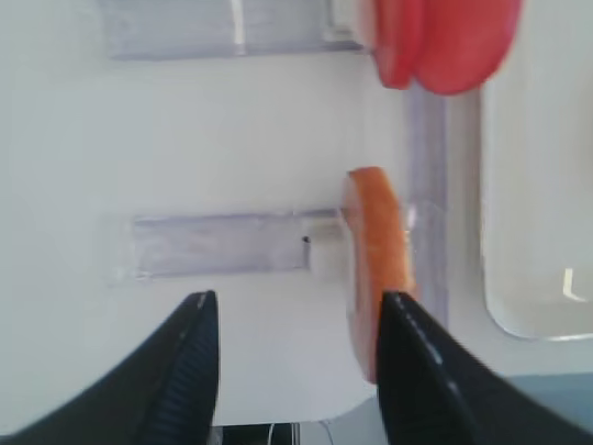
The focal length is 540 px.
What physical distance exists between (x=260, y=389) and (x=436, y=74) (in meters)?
0.202

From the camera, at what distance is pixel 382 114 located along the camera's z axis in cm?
28.1

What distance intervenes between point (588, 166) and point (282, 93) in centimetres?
16.9

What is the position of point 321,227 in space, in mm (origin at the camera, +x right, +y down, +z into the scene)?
(13, 3, 273)

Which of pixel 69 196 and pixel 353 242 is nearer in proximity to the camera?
pixel 353 242

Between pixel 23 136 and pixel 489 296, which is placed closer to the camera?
pixel 23 136

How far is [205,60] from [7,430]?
0.241 m

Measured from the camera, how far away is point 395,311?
106 mm

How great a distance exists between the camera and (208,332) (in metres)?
0.107

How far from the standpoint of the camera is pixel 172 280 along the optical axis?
0.984 ft

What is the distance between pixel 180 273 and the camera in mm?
299

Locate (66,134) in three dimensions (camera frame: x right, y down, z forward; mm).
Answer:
(-119, -45, 277)

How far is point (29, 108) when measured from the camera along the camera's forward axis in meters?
0.272

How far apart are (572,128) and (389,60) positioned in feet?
0.426

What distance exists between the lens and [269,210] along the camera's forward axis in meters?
0.291

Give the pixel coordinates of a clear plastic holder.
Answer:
(228, 244)

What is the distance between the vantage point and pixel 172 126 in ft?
0.912

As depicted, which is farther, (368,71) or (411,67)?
(368,71)
